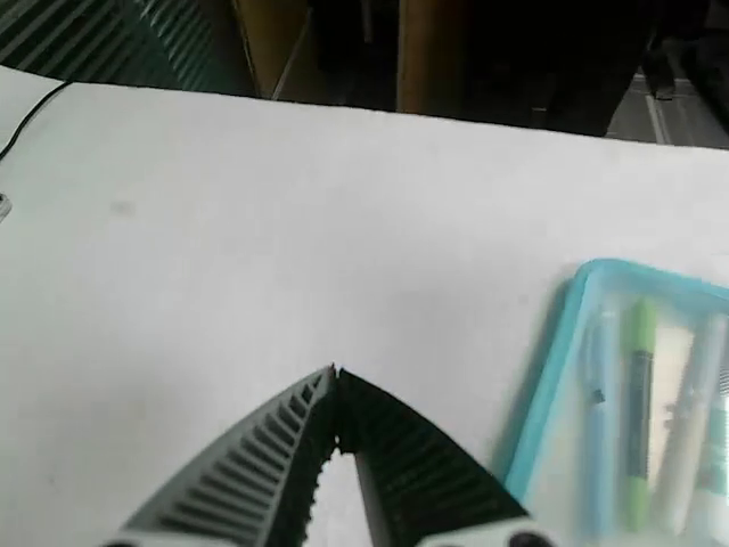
Q: Is the pouch located at column 547, row 389 more distant from the camera than 50 cm? Answer yes or no.
A: No
Q: how far the point at column 452, row 422 from the pouch located at column 547, row 389
Answer in cm.
A: 6 cm
Q: Given 13 cm, is the point at column 466, row 335 nearer the camera than that? Answer yes or no.
A: No
Q: In this photo, does the point at column 97, row 501 lie less than 50 cm from the point the shot was taken from? Answer yes or no.
A: Yes
Q: Depth comparison between the point at column 395, row 171 and the point at column 706, row 394: which is farther?
A: The point at column 395, row 171
Q: What depth does the camera see the point at column 379, row 328 at? Answer in cm.
A: 32 cm
Q: How far away from the viewer does the point at column 452, row 422 sit? Answer in cm.
A: 28 cm
Q: how far apart the point at column 706, row 394 and the point at column 466, row 335
Answer in cm.
A: 14 cm
